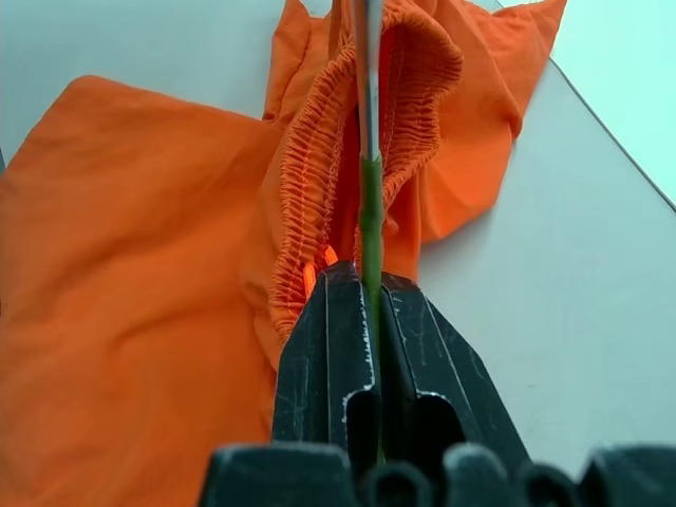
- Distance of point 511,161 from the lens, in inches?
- Around 10.3 in.
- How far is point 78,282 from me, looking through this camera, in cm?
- Around 20.6 cm.
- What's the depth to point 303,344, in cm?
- Around 6.7 cm.
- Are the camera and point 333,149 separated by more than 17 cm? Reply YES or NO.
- NO.
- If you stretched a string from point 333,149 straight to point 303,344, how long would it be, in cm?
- Around 7.0 cm.
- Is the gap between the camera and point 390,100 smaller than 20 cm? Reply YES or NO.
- YES.
